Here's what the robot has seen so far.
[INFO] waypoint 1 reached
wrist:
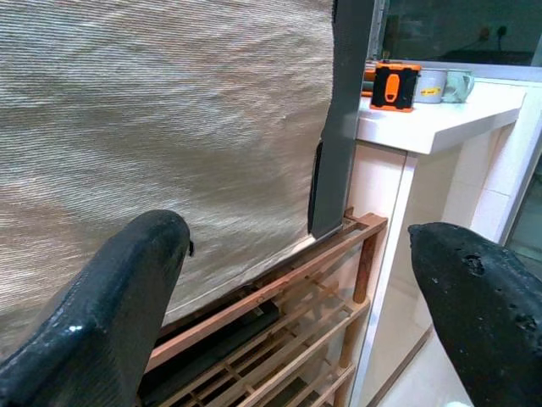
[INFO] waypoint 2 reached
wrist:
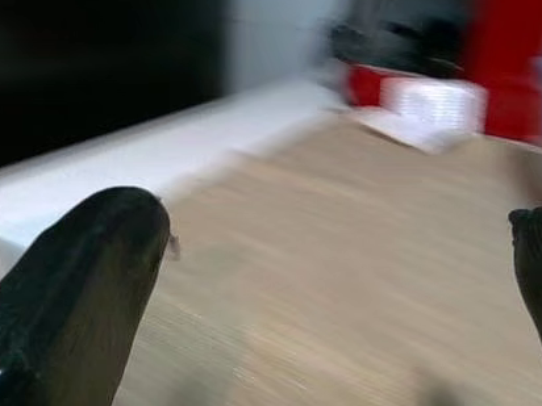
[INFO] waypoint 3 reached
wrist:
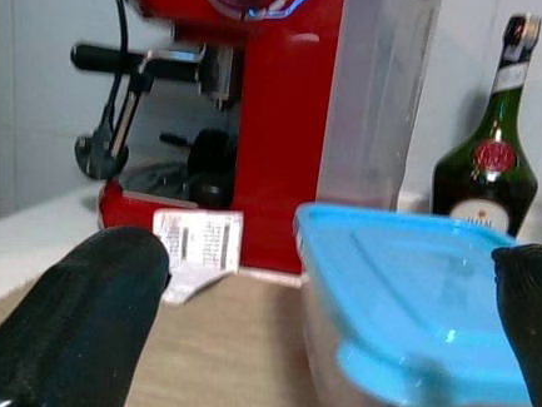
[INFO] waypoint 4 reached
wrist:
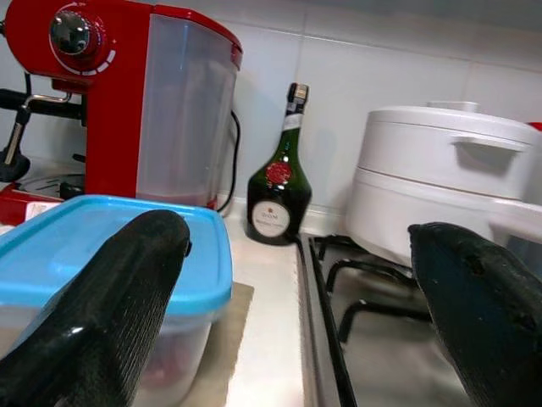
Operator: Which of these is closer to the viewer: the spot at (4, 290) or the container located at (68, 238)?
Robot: spot at (4, 290)
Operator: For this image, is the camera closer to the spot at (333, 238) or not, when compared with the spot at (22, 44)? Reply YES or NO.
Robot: NO
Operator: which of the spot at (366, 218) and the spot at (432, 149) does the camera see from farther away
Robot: spot at (366, 218)
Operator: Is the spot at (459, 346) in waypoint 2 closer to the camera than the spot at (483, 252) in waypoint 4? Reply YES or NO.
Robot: NO
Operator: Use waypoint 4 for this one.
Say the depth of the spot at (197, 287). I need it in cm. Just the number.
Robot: 16.8
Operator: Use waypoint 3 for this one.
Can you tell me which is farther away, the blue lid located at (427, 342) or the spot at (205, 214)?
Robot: spot at (205, 214)
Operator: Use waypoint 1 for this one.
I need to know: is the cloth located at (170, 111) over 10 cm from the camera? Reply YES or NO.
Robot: YES
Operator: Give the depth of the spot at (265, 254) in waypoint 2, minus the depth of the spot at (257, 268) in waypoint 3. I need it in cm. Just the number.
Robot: -16.6
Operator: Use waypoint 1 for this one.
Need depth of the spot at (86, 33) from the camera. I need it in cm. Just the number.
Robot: 20.0
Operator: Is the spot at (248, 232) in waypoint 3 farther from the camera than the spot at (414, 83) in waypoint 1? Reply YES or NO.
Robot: NO
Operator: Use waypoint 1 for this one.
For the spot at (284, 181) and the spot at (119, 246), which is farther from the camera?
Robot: spot at (284, 181)
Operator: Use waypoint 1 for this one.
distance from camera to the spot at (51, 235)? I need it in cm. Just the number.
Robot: 22.4
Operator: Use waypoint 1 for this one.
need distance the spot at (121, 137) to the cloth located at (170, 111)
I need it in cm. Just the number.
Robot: 3.9
